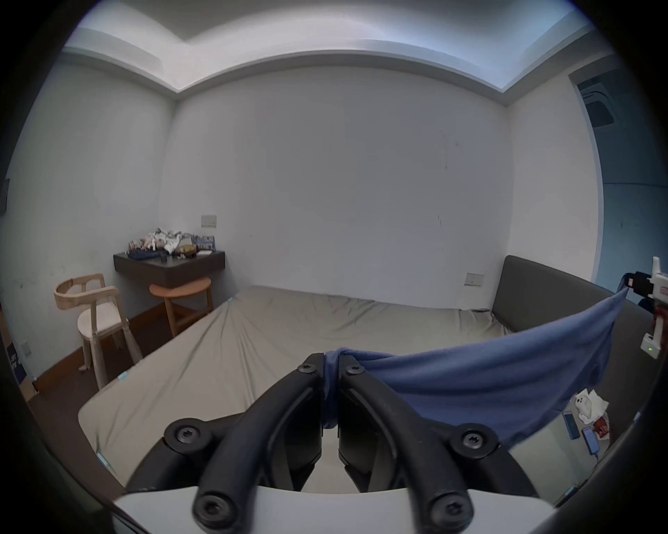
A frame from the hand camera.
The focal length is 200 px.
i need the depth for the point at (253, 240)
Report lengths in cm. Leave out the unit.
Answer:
142.7
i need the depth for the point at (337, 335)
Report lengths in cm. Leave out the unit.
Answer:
95.5
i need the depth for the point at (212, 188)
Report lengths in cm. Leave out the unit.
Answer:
136.8
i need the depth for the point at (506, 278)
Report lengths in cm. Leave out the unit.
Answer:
113.6
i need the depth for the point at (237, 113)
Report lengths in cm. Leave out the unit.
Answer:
120.2
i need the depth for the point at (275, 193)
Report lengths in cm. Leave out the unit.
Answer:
133.0
